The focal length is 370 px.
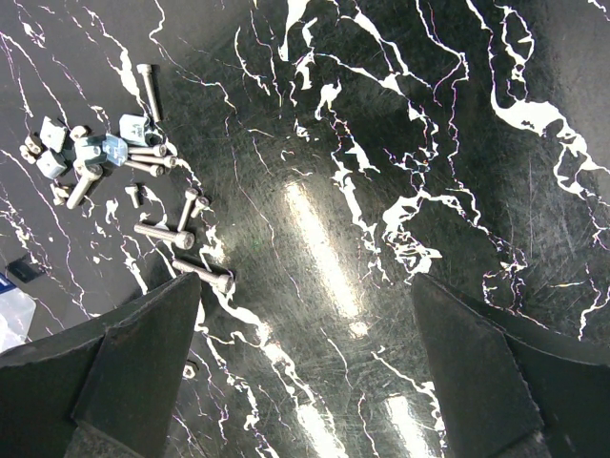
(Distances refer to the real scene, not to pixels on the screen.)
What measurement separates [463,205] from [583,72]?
0.080 m

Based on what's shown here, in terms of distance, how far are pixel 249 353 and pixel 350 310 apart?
9.6 cm

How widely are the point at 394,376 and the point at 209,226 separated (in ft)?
0.546

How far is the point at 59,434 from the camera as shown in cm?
6.7

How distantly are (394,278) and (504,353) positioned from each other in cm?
15.4

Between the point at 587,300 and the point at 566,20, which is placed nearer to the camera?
the point at 566,20

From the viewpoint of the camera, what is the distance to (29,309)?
1.148 ft

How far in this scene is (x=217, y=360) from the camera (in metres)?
0.307

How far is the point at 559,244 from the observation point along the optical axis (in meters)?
0.198

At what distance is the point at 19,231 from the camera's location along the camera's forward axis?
32.9cm

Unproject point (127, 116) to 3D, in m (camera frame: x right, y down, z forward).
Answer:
(-0.121, -0.077, 0.247)

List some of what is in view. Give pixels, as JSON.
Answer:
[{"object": "clear box", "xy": [11, 316]}]

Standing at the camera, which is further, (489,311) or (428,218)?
(428,218)

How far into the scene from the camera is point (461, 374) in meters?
0.102

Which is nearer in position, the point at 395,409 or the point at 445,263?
the point at 445,263

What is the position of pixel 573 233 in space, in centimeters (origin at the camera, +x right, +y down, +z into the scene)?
(13.9, 0.0, 19.4)

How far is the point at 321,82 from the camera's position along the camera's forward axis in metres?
0.207

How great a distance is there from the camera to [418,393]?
0.844 feet
